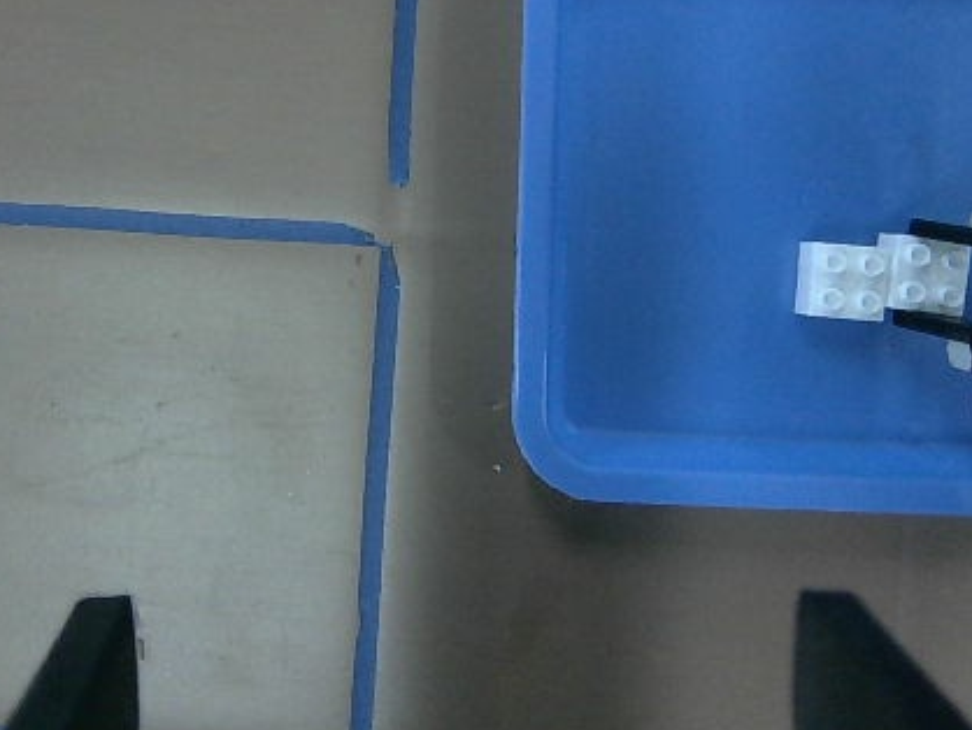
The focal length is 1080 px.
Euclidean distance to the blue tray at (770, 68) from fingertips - 39 cm.
